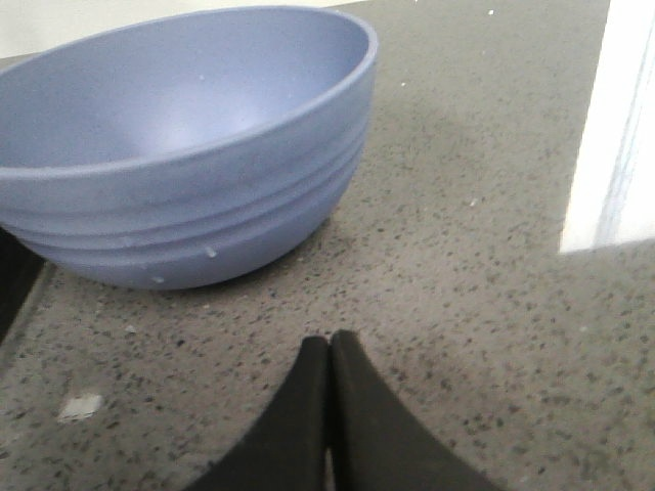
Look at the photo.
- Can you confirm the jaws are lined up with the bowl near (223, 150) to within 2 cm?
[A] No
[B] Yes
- A
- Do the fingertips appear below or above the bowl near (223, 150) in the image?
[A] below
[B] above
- A
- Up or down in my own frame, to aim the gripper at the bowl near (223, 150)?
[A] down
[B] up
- B
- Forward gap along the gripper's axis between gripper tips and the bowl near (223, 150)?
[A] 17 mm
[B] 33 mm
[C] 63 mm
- A
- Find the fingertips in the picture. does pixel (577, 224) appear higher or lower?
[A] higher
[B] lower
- A
